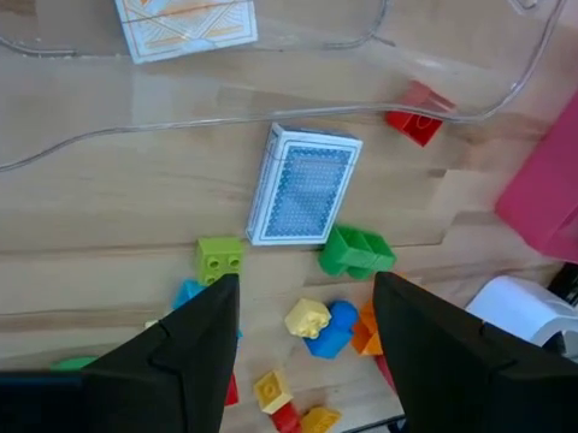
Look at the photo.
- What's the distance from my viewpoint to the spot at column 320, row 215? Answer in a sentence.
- From where the picture was taken, the spot at column 320, row 215 is about 0.304 meters away.
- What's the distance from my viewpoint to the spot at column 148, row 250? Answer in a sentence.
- From where the picture was taken, the spot at column 148, row 250 is about 0.282 meters away.
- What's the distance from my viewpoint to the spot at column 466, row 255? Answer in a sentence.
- From where the picture was taken, the spot at column 466, row 255 is about 0.456 meters away.
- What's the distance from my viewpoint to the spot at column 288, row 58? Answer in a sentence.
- From where the picture was taken, the spot at column 288, row 58 is about 0.245 meters away.
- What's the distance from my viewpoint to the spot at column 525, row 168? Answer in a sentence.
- From where the picture was taken, the spot at column 525, row 168 is about 0.398 meters away.
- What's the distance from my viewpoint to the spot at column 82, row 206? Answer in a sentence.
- From where the picture was taken, the spot at column 82, row 206 is about 0.244 meters away.
